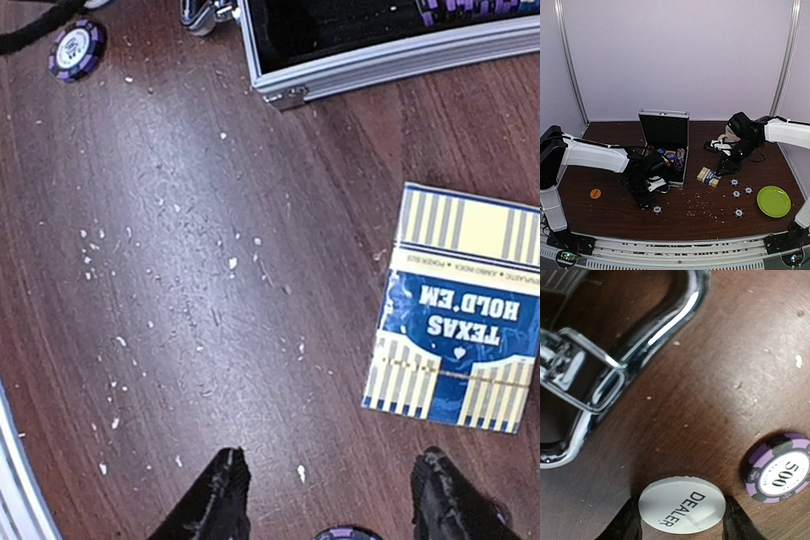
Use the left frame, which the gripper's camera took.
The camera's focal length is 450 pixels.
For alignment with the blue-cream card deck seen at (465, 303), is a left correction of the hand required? no
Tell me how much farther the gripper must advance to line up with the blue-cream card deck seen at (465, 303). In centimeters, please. 8
